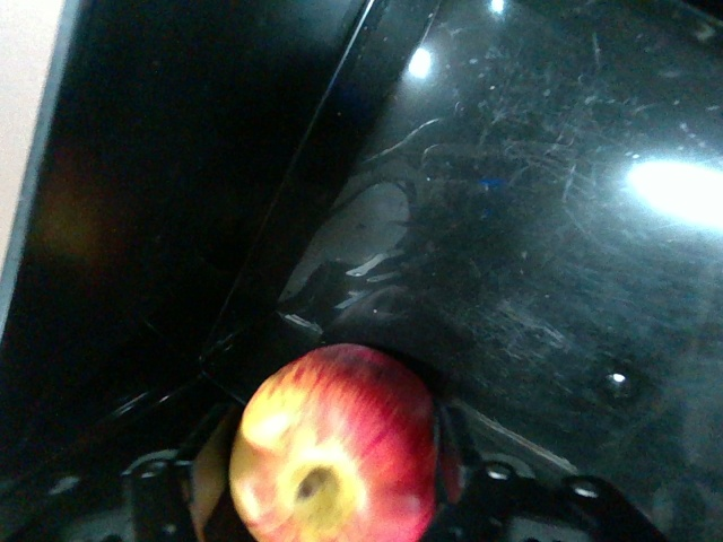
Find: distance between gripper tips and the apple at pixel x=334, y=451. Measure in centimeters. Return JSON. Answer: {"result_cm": 3.4}
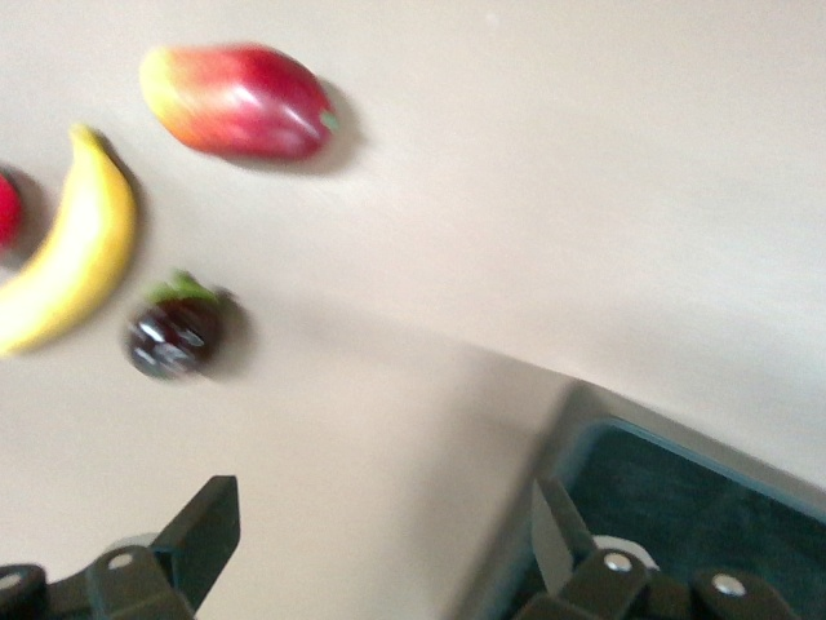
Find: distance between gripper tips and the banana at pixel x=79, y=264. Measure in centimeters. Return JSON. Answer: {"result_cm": 29.0}
